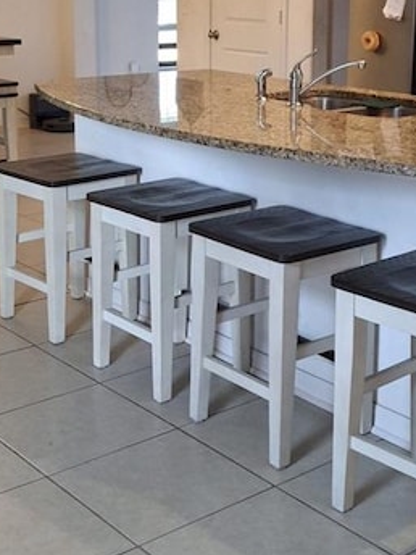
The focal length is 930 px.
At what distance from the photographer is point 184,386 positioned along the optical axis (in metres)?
3.17

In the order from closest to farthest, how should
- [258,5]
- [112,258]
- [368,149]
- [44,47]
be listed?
[368,149], [112,258], [258,5], [44,47]

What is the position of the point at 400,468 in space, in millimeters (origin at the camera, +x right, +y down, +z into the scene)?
(459, 444, 2291)

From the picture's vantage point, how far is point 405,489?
256 centimetres

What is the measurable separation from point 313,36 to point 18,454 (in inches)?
151

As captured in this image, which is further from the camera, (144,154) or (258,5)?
(258,5)

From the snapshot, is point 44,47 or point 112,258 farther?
point 44,47

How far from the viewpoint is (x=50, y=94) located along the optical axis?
3.51 metres

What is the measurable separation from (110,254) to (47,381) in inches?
18.1

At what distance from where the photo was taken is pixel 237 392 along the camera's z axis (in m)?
3.13

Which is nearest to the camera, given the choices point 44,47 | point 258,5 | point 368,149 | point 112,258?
point 368,149

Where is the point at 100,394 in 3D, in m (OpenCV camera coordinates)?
(-0.34, 0.36, 3.11)

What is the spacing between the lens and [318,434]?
112 inches

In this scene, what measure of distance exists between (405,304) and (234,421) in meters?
0.94

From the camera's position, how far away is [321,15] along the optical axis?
5783mm

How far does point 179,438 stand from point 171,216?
25.4 inches

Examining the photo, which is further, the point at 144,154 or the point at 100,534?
the point at 144,154

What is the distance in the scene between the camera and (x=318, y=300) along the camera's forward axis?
2.99 meters

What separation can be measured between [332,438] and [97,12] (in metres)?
6.20

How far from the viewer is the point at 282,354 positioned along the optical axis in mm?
2515

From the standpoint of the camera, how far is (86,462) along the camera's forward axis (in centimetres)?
271

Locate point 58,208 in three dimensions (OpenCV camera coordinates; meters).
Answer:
(-0.53, -0.25, 3.33)

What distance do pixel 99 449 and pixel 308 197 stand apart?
966 millimetres
